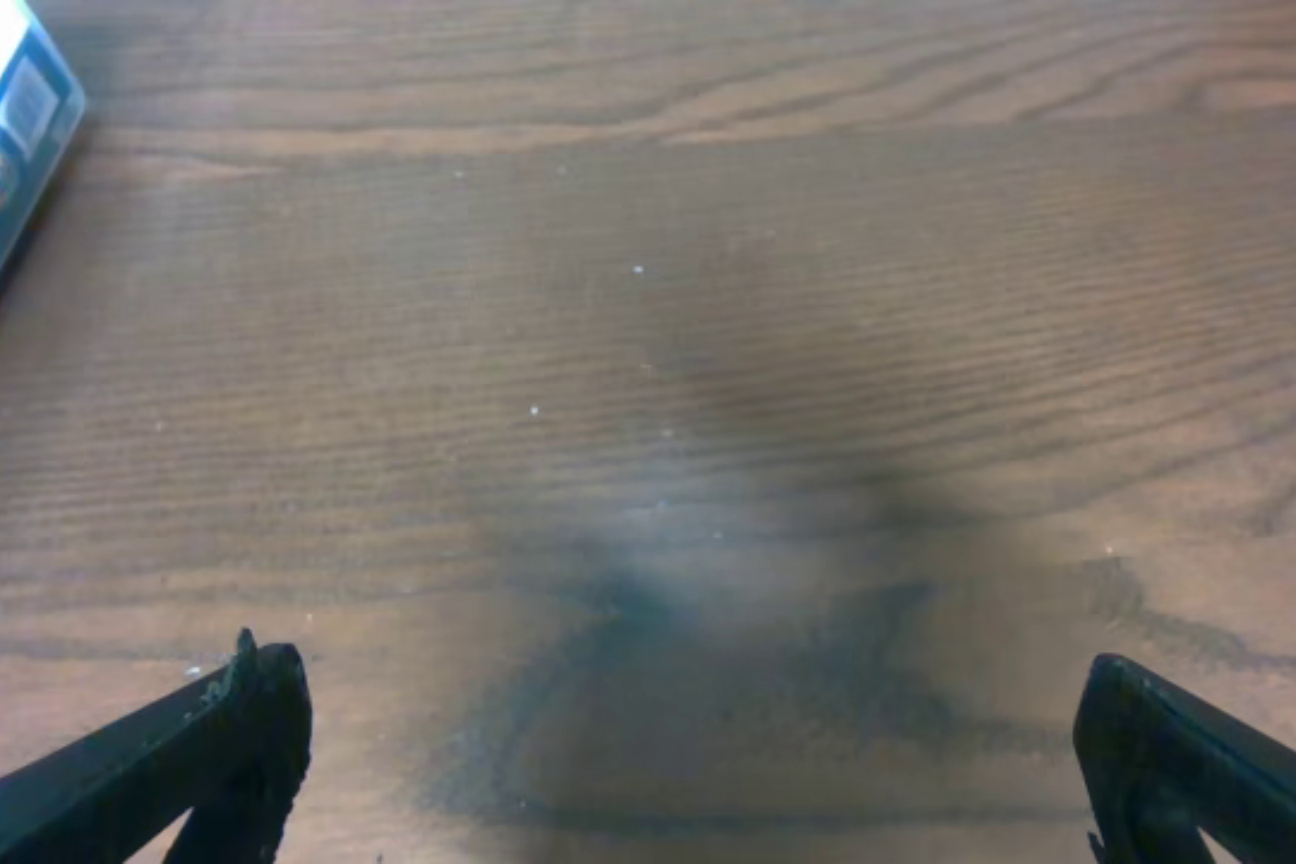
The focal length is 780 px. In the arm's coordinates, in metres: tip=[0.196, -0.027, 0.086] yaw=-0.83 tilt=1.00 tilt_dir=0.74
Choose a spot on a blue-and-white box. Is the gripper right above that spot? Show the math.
Blue-and-white box: at (8, 97)
Spot straight below the gripper: (687, 813)
Gap right in the image ≈ -0.226 m
Gap up in the image ≈ 0.206 m
Image right, in the arm's axes = (cos(yaw), sin(yaw)) = (cos(-0.83), sin(-0.83)) = (0.675, -0.738)
Image up, in the arm's axes = (-sin(yaw), cos(yaw)) = (0.738, 0.675)
Move = gap right * image right + gap up * image up = -0.226 * (0.675, -0.738) + 0.206 * (0.738, 0.675) = (-0.001, 0.306) m
Target = tip + move = (0.196, -0.027) + (-0.001, 0.306) = (0.195, 0.279) m
Length of the move = sqrt((-0.001)^2 + 0.306^2) = 0.306 m
Lined up (within 0.02 m)? 0.306 >= 0.02, so no
